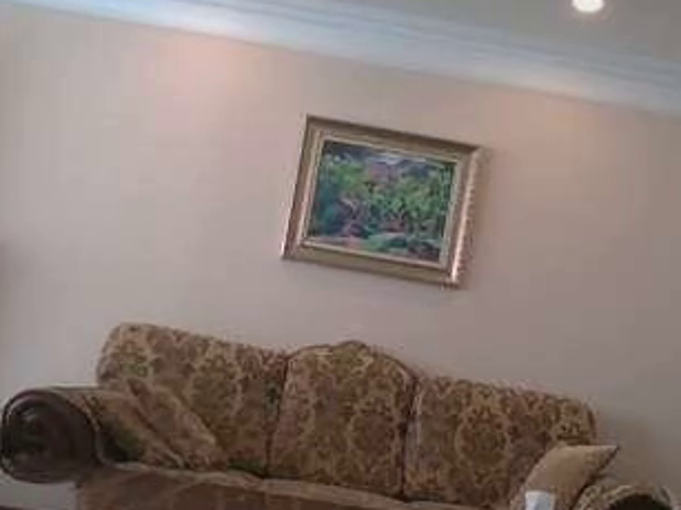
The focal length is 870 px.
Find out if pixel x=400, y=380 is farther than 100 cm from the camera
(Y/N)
Y
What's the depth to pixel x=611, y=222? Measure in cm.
Roughly 389.5 cm from the viewpoint.
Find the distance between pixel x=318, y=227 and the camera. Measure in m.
About 3.868 m from the camera.
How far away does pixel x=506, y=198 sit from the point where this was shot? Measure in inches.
153.7 in or so.
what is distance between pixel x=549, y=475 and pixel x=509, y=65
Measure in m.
About 1.877 m apart.
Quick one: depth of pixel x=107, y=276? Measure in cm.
Estimated at 382.2 cm.
